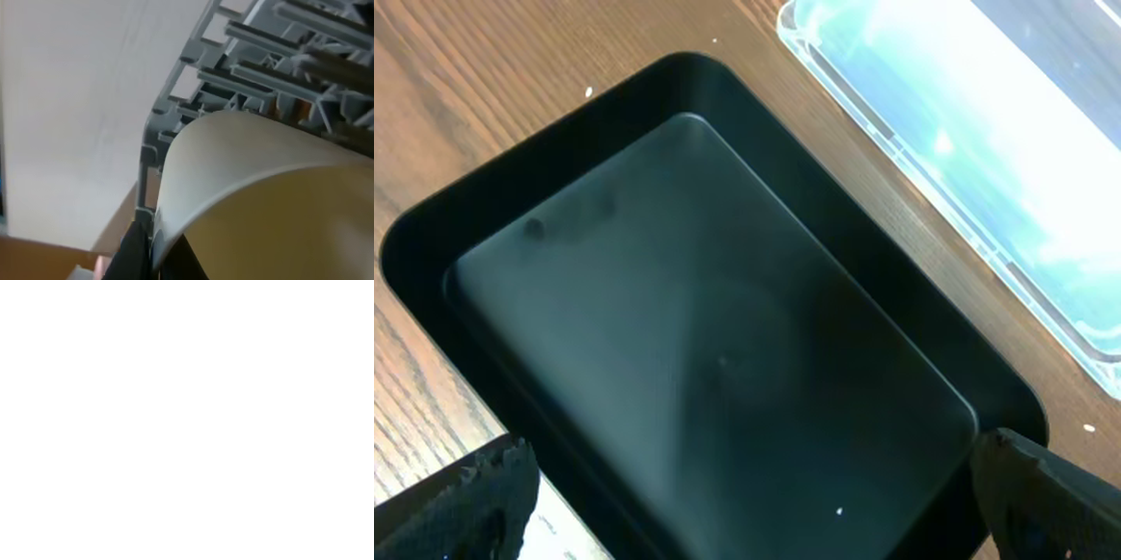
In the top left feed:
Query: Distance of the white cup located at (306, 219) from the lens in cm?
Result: Around 13.2 cm
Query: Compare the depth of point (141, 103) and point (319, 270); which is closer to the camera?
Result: Point (319, 270)
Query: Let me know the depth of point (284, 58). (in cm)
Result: Around 30.9 cm
